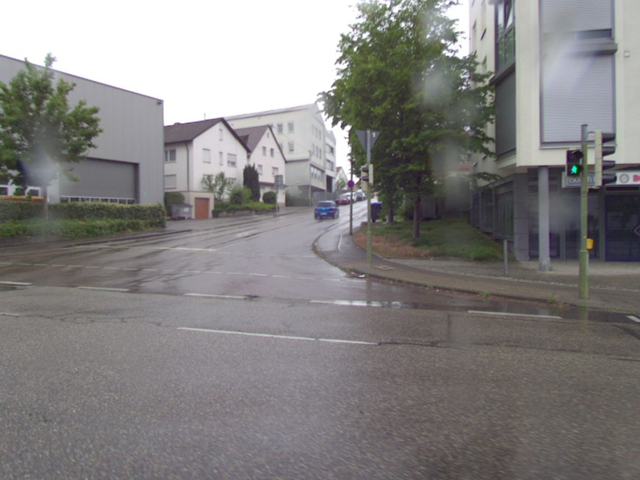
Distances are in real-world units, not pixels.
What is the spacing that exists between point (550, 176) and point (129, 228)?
22623mm

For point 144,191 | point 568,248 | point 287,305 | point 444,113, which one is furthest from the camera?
point 144,191

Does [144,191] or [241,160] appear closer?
[144,191]

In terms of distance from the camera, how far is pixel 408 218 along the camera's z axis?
31.4 meters

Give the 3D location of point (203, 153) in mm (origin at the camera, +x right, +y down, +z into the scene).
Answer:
(-12583, -9006, 53859)

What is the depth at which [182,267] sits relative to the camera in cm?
1691

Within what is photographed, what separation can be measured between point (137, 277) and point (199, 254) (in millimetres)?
6533

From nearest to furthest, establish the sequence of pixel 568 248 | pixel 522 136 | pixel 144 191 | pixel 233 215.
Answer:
pixel 522 136, pixel 568 248, pixel 144 191, pixel 233 215

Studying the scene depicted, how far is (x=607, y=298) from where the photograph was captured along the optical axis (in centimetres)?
1152

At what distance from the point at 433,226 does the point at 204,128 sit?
119 feet

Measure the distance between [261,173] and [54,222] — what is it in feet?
157

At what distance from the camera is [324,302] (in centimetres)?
1089

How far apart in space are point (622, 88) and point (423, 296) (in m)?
8.20

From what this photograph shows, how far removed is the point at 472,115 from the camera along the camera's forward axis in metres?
17.8

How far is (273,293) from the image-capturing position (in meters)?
12.1

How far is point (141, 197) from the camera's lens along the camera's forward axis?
43604 mm

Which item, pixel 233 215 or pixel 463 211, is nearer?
pixel 463 211

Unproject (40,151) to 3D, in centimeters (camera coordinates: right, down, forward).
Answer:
(-1380, -426, 2388)

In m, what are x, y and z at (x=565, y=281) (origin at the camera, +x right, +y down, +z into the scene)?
(6.27, 1.03, 14.06)

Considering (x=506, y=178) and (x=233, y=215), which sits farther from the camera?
(x=233, y=215)

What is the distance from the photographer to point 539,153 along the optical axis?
14937 millimetres

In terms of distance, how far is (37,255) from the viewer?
20898mm

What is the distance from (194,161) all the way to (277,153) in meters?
25.6
